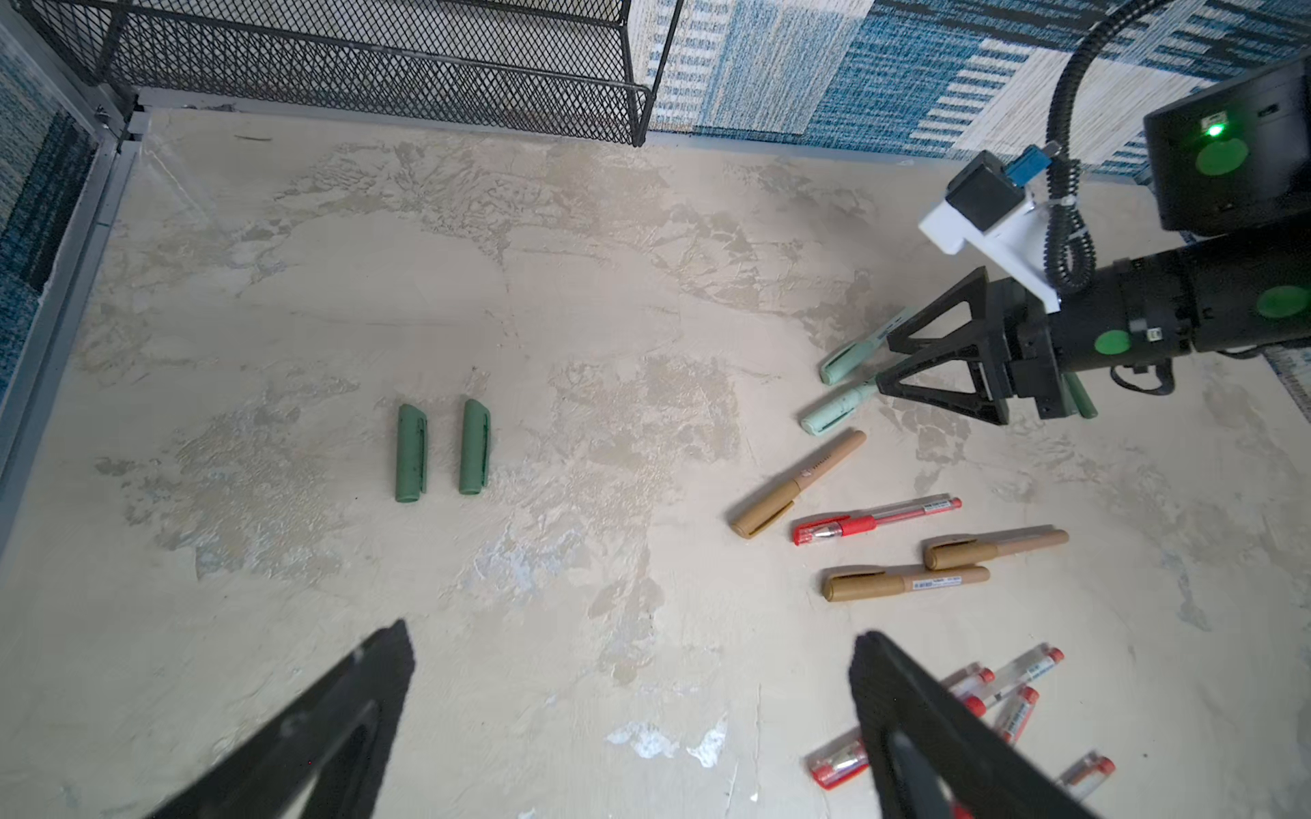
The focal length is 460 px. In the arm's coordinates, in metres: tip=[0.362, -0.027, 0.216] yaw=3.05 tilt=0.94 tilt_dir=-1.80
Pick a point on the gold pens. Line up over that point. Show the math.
Gold pens: pixel (797, 485)
Going straight down, the gripper lands at: (560, 649)
Gap right in the image ~ 0.162 m
Gap up in the image ~ 0.096 m
Image right, in the arm's axes = (cos(yaw), sin(yaw)) = (cos(3.05), sin(3.05)) = (-0.996, 0.091)
Image up, in the arm's axes = (-sin(yaw), cos(yaw)) = (-0.091, -0.996)
Move = gap right * image right + gap up * image up = 0.162 * (-0.996, 0.091) + 0.096 * (-0.091, -0.996) = (-0.170, -0.081) m
Target = tip + move = (0.362, -0.027) + (-0.170, -0.081) = (0.192, -0.108) m
Length of the move = sqrt((-0.170)**2 + (-0.081)**2) = 0.188 m
Lined up already (within 0.02 m)? 0.188 >= 0.02, so no
